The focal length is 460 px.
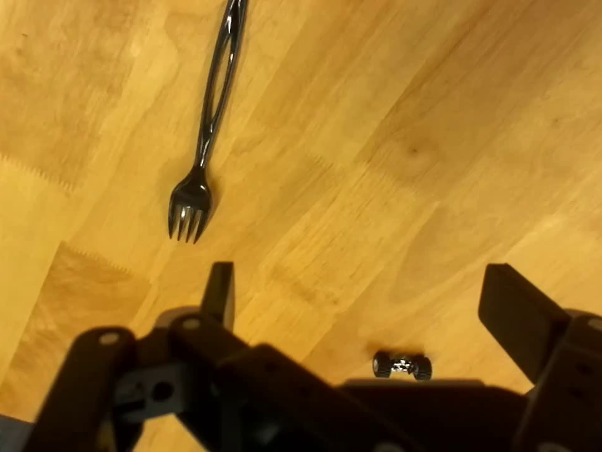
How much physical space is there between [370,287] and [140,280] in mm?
186

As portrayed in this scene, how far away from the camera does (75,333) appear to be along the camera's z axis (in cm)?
38.4

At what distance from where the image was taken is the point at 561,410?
0.265ft

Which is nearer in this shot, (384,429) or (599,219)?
(384,429)

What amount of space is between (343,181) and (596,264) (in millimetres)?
223

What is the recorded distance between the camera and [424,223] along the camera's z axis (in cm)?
35.2

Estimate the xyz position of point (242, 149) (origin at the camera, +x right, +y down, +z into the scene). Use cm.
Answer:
(-3.9, -5.1, 30.9)

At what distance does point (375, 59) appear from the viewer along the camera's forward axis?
28.5 cm

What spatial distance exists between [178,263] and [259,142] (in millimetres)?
119

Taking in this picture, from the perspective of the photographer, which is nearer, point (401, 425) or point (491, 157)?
point (401, 425)

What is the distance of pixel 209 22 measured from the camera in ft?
0.870

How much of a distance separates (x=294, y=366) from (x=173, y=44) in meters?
0.236

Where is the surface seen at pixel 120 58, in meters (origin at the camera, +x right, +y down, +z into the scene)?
(-0.108, -0.101, 0.271)

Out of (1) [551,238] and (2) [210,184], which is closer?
(2) [210,184]

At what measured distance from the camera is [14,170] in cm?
30.2

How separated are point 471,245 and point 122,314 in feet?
0.942

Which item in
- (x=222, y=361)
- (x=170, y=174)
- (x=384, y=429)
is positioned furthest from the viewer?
(x=170, y=174)

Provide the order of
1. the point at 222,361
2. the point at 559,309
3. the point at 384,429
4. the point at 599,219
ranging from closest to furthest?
the point at 384,429 → the point at 222,361 → the point at 559,309 → the point at 599,219

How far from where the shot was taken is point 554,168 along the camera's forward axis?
336mm

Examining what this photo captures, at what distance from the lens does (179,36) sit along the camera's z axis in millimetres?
268

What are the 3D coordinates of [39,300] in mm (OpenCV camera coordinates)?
(-214, 61, 362)

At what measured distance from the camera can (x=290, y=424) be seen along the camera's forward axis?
0.257ft

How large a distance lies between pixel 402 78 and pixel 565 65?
10.1cm
